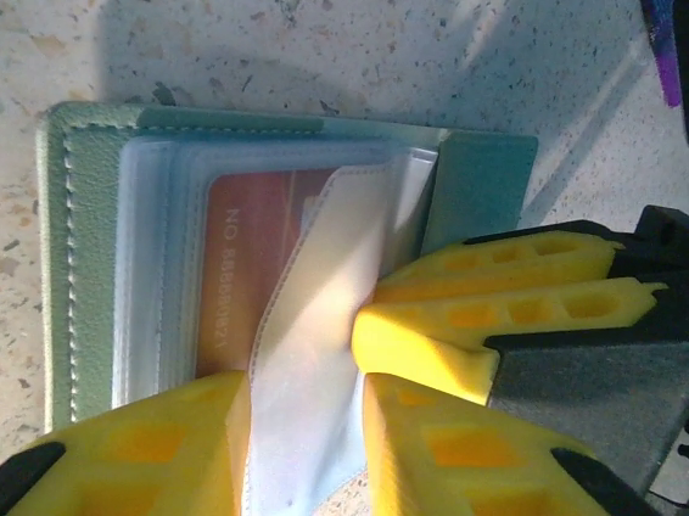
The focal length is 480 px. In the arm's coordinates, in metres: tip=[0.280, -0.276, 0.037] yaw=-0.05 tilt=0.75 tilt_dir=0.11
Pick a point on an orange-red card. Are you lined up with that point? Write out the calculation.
Orange-red card: at (251, 248)
Where the gripper would land if lowered straight down: (264, 365)
Error right in the picture ≈ -0.002 m
Error up in the picture ≈ 0.028 m
Picture right, in the arm's axes = (cos(yaw), sin(yaw)) = (cos(-0.05), sin(-0.05)) = (0.999, -0.050)
Picture up, in the arm's axes = (-sin(yaw), cos(yaw)) = (0.050, 0.999)
Move = error right * picture right + error up * picture up = -0.002 * (0.999, -0.050) + 0.028 * (0.050, 0.999) = (-0.001, 0.028) m
Target = tip + move = (0.280, -0.276) + (-0.001, 0.028) = (0.279, -0.248) m
Length of the move = sqrt((-0.001)^2 + 0.028^2) = 0.028 m
Lined up (within 0.02 m)? 0.028 >= 0.02, so no
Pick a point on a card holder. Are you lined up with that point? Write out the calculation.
Card holder: at (93, 248)
Where the gripper would land if lowered straight down: (264, 365)
Error right in the picture ≈ -0.030 m
Error up in the picture ≈ 0.035 m
Picture right, in the arm's axes = (cos(yaw), sin(yaw)) = (cos(-0.05), sin(-0.05)) = (0.999, -0.050)
Picture up, in the arm's axes = (-sin(yaw), cos(yaw)) = (0.050, 0.999)
Move = error right * picture right + error up * picture up = -0.030 * (0.999, -0.050) + 0.035 * (0.050, 0.999) = (-0.028, 0.036) m
Target = tip + move = (0.280, -0.276) + (-0.028, 0.036) = (0.252, -0.240) m
Length of the move = sqrt((-0.028)^2 + 0.036^2) = 0.046 m
Lined up (within 0.02 m)? 0.046 >= 0.02, so no
